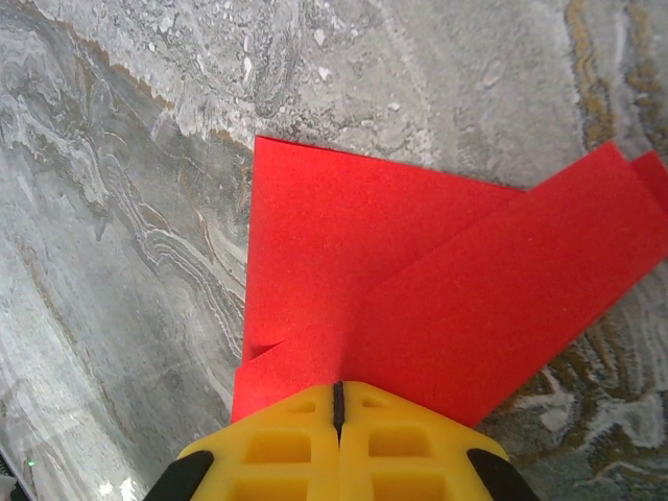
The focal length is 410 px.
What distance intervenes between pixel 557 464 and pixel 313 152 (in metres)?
0.073

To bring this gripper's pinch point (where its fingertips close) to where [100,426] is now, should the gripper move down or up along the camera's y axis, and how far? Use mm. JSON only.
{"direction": "down", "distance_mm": 49}

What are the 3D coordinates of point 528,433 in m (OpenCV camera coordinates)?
(0.034, 0.033, 0.072)

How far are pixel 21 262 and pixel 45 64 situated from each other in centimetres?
11.4

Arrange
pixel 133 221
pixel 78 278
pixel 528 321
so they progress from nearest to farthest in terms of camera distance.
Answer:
pixel 528 321 < pixel 133 221 < pixel 78 278

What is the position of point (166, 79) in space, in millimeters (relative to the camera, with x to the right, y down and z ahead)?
(-46, -47, 111)

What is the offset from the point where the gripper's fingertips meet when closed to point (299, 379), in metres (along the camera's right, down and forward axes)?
(-0.010, -0.004, 0.006)

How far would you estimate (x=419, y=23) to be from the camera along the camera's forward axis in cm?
6.9

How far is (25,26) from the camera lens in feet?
0.507

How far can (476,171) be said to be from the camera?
0.068m

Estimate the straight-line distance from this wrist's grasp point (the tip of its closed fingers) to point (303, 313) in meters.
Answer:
0.023

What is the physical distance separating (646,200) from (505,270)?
2.1 cm

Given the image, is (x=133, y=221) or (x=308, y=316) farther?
(x=133, y=221)

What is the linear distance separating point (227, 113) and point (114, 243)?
7.9cm

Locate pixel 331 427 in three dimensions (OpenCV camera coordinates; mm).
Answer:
(-1, 31, 70)

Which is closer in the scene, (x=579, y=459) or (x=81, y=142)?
(x=579, y=459)

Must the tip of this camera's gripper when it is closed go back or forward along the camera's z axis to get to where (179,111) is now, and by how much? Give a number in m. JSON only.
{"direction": "forward", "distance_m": 0.018}

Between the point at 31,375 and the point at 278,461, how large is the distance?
24.7 cm

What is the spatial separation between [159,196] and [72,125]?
0.188 feet

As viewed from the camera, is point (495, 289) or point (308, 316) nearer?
point (495, 289)

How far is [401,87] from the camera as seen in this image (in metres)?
0.073

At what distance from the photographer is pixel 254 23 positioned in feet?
0.293

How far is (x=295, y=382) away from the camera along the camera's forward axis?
0.100m

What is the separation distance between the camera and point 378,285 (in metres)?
0.081

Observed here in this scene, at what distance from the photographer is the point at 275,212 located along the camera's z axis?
9.3 cm

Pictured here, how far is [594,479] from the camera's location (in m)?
0.067

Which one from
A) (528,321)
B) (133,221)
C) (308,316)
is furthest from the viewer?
(133,221)
